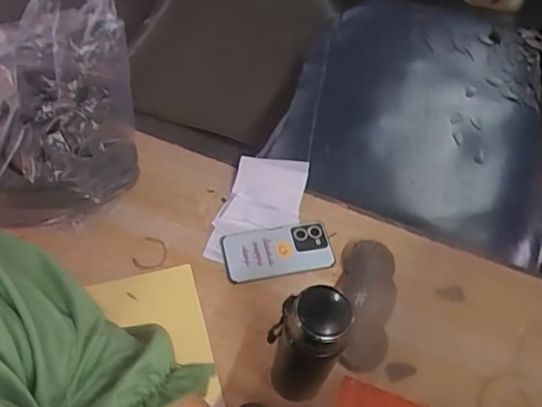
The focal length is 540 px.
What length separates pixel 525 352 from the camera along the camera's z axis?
80.1 centimetres

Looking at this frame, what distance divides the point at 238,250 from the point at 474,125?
80.1cm

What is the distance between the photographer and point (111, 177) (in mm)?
866

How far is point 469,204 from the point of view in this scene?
1234 millimetres

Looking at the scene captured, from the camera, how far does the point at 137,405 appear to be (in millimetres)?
330

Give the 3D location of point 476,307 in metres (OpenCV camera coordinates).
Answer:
(0.313, 0.159, 0.834)

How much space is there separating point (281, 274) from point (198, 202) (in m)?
0.201

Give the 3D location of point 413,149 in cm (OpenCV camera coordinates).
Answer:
(32.8, -12.4, 127.3)

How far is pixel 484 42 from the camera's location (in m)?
1.510

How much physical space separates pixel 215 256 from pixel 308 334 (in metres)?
0.315

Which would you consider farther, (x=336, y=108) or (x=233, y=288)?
(x=336, y=108)

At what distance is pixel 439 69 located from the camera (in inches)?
57.43

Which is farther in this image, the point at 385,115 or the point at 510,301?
the point at 385,115

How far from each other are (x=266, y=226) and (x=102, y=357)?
0.543 metres

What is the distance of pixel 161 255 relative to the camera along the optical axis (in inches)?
33.20

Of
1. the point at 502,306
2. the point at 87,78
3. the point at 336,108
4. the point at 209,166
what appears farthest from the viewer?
the point at 336,108

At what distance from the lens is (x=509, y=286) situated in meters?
0.861

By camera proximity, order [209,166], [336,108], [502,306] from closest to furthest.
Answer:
[502,306] → [209,166] → [336,108]

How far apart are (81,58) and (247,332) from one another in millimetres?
448

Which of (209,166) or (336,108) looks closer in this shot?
(209,166)

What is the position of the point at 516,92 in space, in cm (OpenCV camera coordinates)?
(63.0, -28.4, 143.6)

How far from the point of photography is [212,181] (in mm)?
935

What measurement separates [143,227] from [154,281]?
9.9 centimetres
